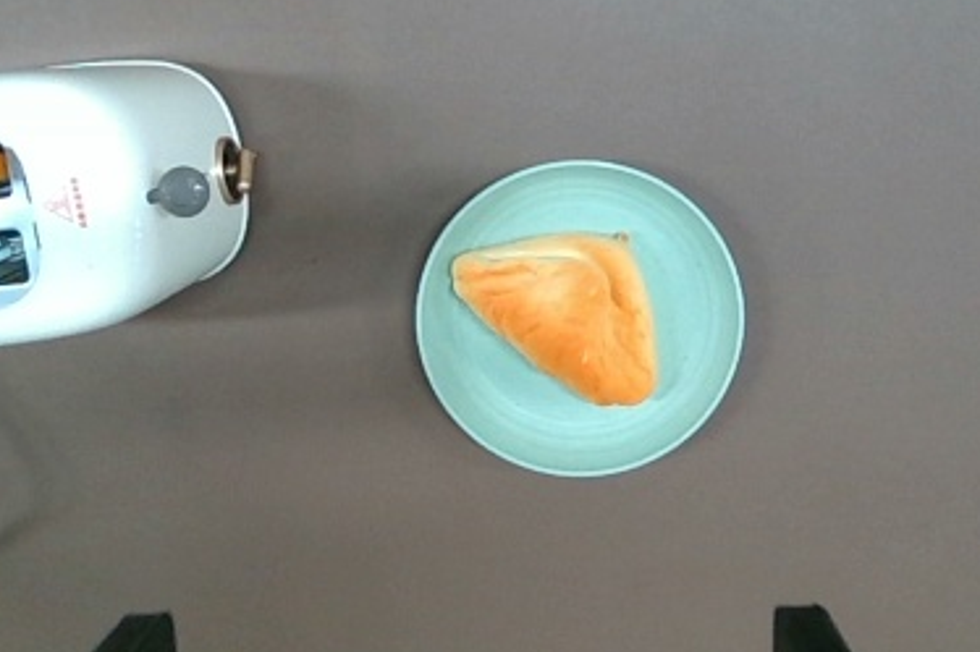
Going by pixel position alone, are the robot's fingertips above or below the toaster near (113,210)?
The robot's fingertips appear below the toaster near (113,210) in the camera image.
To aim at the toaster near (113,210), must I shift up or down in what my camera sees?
In the picture, up.
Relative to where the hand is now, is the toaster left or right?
I'm going with left.
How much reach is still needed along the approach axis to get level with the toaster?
Approximately 32.2 centimetres.
